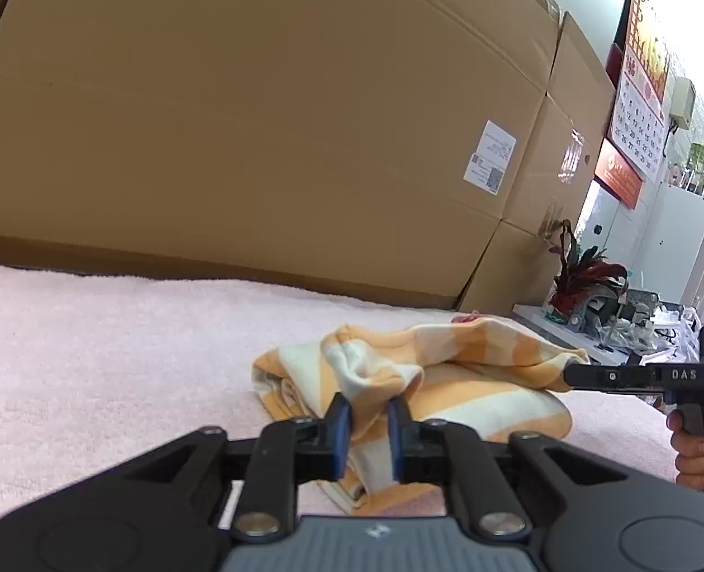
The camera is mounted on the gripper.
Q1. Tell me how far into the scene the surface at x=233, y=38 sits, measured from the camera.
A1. The depth is 31.8 cm.

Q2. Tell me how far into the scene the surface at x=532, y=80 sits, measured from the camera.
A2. The depth is 52.4 cm.

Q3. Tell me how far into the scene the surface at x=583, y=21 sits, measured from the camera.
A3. The depth is 60.5 cm.

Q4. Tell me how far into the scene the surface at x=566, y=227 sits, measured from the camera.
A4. The depth is 76.4 cm.

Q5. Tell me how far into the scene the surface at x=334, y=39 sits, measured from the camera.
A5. The depth is 36.4 cm.

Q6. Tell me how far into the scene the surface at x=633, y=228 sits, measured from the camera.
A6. The depth is 104.2 cm.

